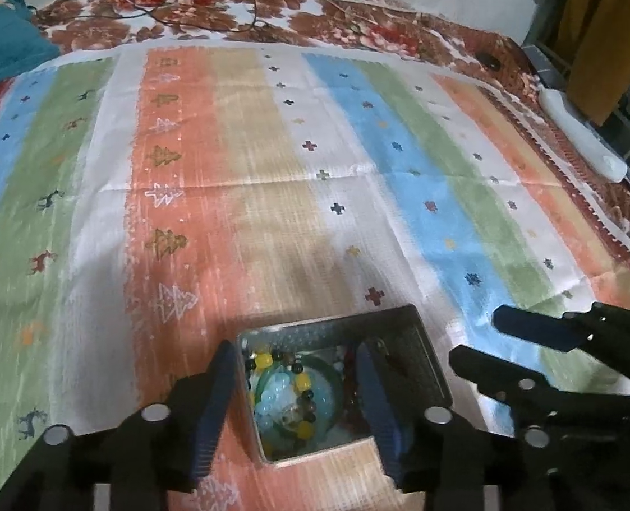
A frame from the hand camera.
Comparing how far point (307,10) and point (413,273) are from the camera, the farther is point (307,10).
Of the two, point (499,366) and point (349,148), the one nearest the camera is point (499,366).
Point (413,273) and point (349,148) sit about 20.5 centimeters from each other.
